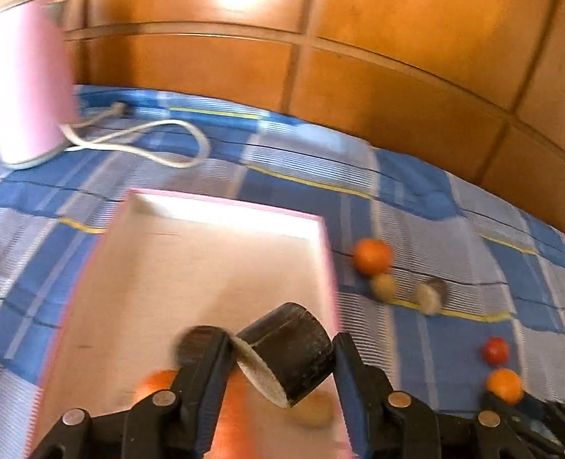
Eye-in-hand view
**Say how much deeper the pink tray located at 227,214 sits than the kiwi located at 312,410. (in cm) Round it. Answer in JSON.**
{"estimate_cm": 12}

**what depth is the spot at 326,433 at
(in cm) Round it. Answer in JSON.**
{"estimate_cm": 17}

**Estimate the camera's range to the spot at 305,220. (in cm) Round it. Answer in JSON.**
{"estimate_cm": 29}

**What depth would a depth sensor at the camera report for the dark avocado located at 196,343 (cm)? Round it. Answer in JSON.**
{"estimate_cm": 18}

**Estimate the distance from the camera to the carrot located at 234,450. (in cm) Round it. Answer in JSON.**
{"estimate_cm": 13}

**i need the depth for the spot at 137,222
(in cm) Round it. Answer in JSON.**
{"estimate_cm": 27}

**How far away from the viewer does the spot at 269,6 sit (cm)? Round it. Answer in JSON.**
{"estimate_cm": 37}

